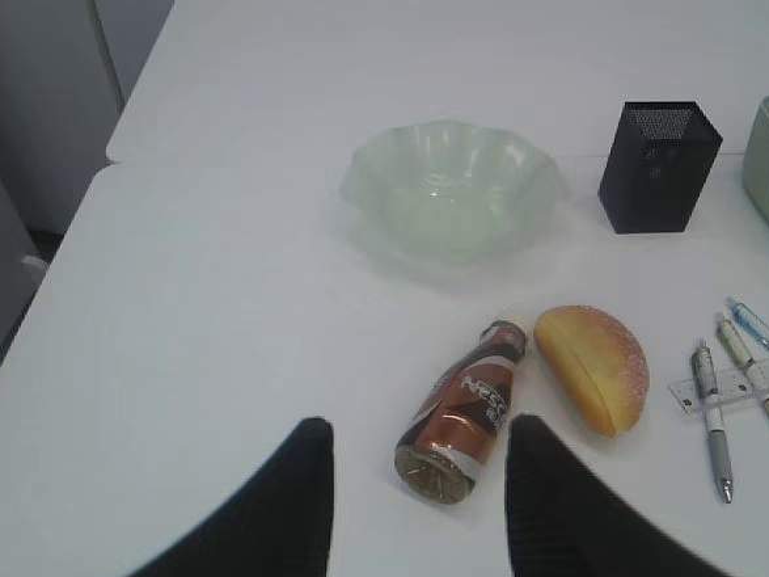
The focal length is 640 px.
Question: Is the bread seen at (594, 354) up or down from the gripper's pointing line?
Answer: down

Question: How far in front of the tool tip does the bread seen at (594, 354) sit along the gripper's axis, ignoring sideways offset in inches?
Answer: 12.6

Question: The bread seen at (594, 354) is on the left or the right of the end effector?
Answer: right

